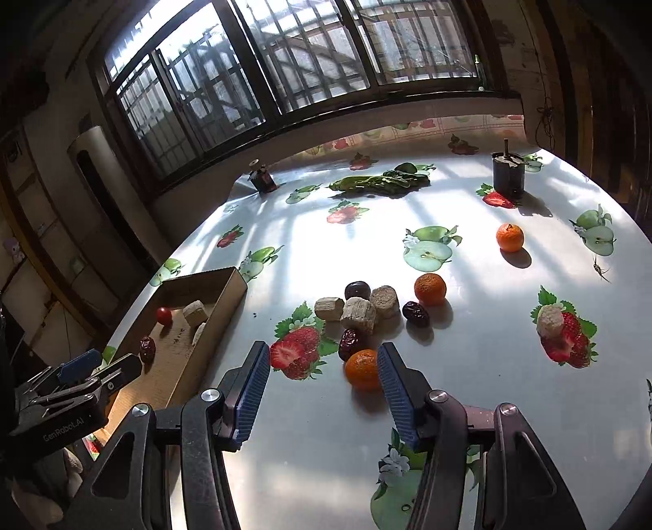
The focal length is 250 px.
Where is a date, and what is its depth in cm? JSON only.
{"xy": [349, 343], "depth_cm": 20.9}
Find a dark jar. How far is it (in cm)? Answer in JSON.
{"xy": [262, 177], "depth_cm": 67.0}
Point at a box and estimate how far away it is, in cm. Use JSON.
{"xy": [228, 301], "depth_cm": 31.0}
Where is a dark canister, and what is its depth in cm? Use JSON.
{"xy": [507, 176], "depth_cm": 28.4}
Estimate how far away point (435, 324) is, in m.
0.210
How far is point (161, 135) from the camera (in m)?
1.451
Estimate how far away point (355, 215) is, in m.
0.400
